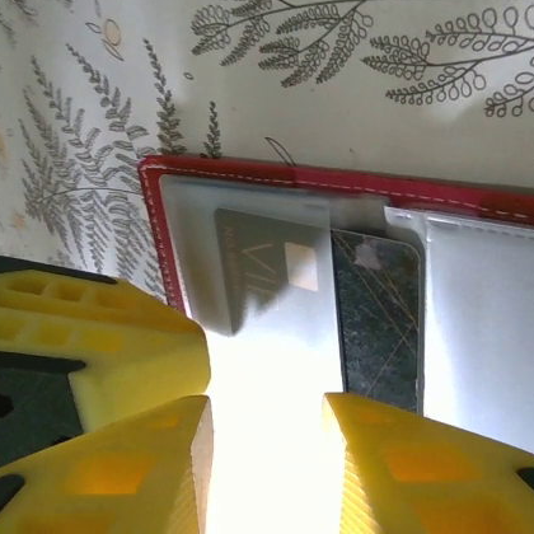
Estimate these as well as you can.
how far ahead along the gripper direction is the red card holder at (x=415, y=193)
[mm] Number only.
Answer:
19
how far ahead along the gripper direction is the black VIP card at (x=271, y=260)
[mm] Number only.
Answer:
35
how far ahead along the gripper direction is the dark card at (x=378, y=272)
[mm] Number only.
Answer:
17
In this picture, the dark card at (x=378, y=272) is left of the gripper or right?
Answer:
right
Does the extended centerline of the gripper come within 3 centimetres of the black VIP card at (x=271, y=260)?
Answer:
yes
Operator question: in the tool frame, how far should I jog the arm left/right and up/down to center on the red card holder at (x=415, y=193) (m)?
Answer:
right by 0.028, up by 0.037
